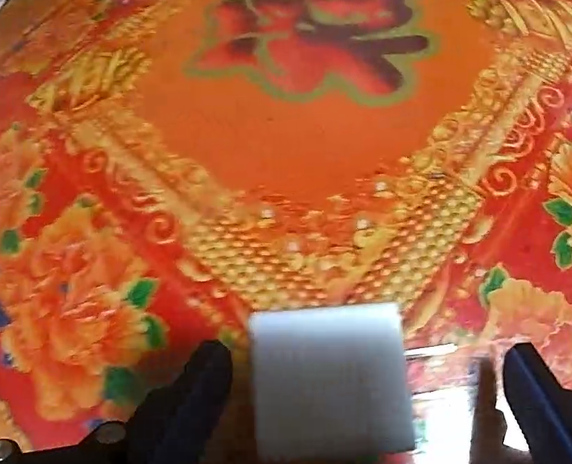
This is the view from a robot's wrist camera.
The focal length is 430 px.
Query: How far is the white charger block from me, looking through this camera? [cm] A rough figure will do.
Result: 10
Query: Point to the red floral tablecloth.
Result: (308, 141)
